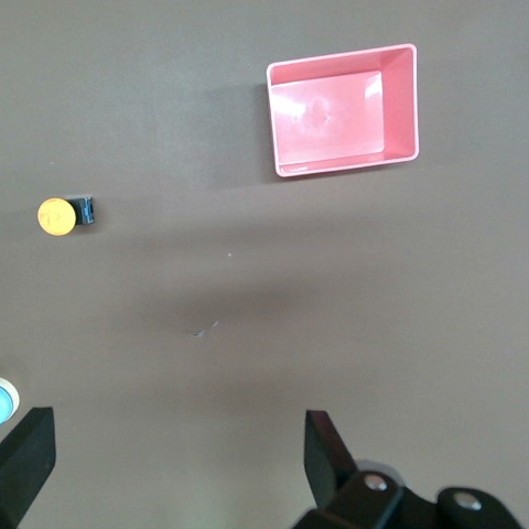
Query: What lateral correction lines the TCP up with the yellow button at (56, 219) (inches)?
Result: left: 5.8 inches
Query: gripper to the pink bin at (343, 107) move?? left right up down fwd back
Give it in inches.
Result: right: 6.4 inches; up: 8.0 inches; forward: 13.5 inches
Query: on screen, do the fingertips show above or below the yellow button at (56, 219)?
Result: below
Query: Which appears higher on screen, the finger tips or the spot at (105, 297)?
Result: the spot at (105, 297)
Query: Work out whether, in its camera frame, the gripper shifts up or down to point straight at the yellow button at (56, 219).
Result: up
